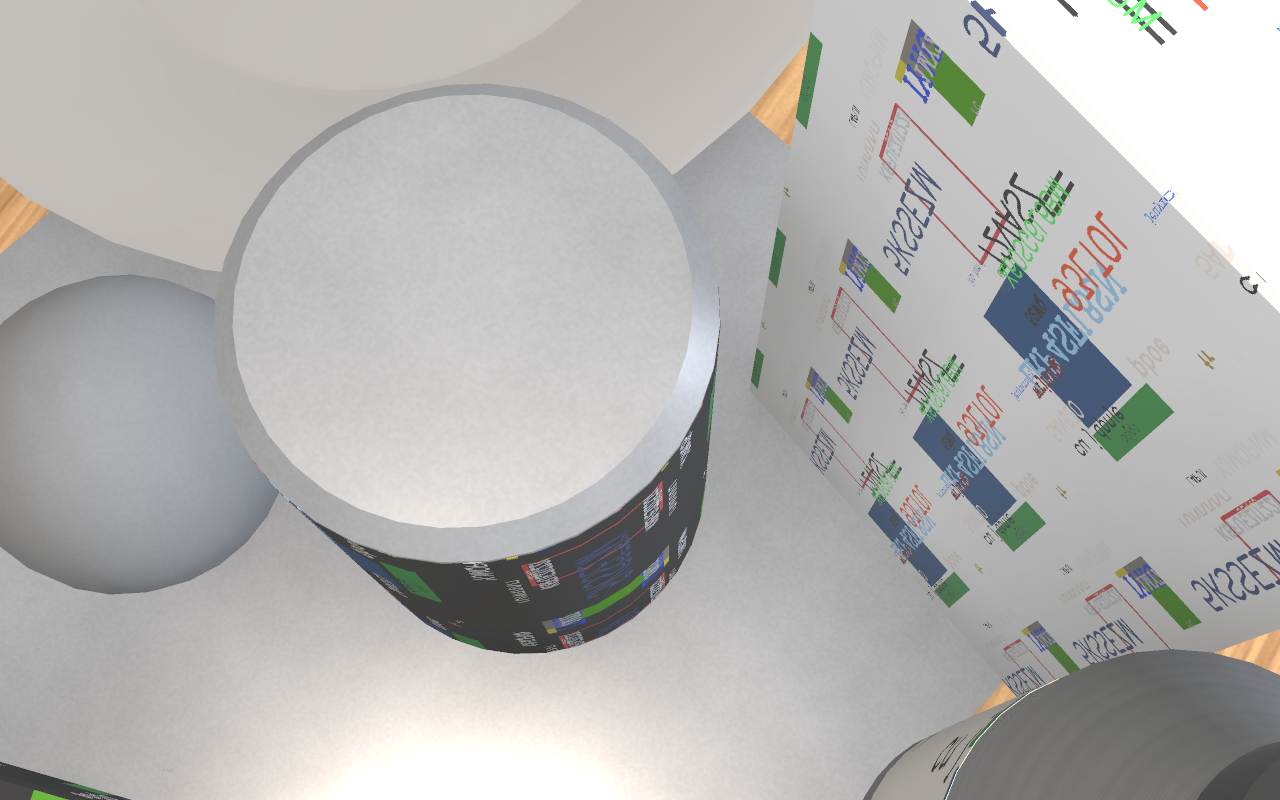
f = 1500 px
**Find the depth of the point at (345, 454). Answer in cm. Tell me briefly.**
About 20.9 centimeters.

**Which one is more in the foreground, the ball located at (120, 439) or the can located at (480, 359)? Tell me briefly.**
It looks like the can is nearer.

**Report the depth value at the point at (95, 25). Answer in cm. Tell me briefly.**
Looks like 34.5 centimeters.

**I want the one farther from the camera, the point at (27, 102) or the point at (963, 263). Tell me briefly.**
I'd go with the point at (27, 102).

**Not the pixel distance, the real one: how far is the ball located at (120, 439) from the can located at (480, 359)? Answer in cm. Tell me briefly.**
Just about 8.6 centimeters.

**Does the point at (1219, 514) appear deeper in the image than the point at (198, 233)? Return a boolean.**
False

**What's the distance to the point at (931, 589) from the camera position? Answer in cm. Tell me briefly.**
I'd estimate 30.6 centimeters.

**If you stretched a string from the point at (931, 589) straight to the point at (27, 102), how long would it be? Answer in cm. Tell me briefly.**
About 22.3 centimeters, straight-line.

